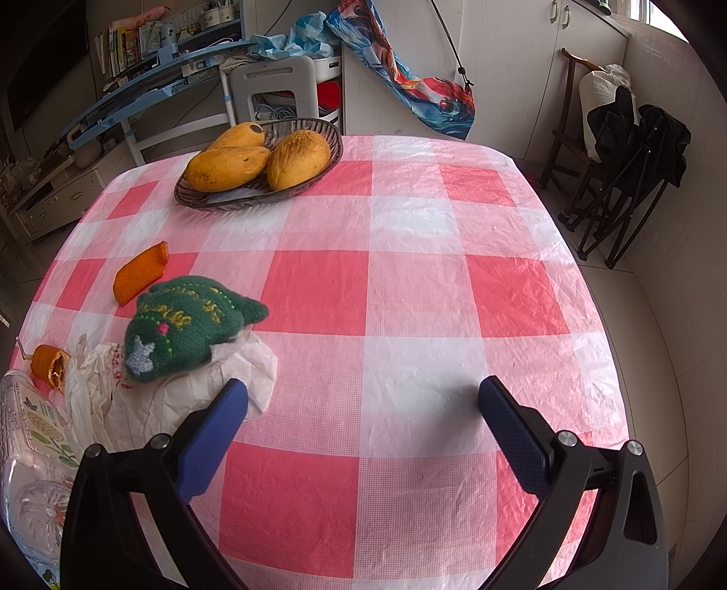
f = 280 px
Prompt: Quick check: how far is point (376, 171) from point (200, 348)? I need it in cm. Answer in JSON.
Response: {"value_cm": 18.2}

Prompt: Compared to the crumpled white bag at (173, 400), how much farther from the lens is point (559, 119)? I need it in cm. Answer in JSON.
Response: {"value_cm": 65.5}

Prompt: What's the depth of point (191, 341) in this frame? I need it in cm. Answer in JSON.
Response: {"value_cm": 8.1}

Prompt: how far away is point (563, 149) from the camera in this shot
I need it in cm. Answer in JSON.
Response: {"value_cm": 80.1}

